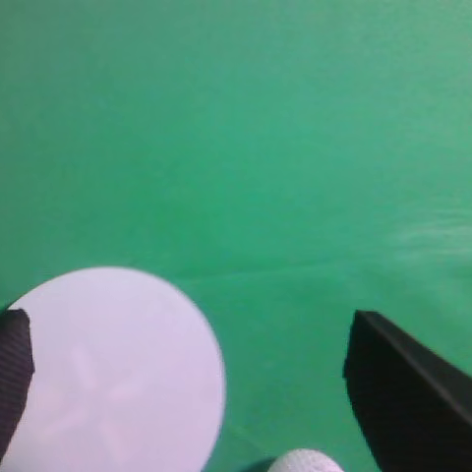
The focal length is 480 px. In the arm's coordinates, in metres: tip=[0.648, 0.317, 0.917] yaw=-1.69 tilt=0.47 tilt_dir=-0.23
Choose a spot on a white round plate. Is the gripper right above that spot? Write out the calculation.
White round plate: pixel (121, 373)
Where the gripper would land: (177, 311)
Error right in the image ≈ -0.025 m
Error up in the image ≈ -0.027 m
Image right, in the arm's axes = (cos(yaw), sin(yaw)) = (cos(-1.69), sin(-1.69)) = (-0.119, -0.993)
Image up, in the arm's axes = (-sin(yaw), cos(yaw)) = (0.993, -0.119)
Move = error right * image right + error up * image up = -0.025 * (-0.119, -0.993) + (-0.027) * (0.993, -0.119) = (-0.024, 0.028) m
Target = tip + move = (0.648, 0.317) + (-0.024, 0.028) = (0.624, 0.345) m
Distance to move = sqrt((-0.024)^2 + 0.028^2) = 0.037 m
Lined up (within 0.02 m)? 0.037 >= 0.02, so no
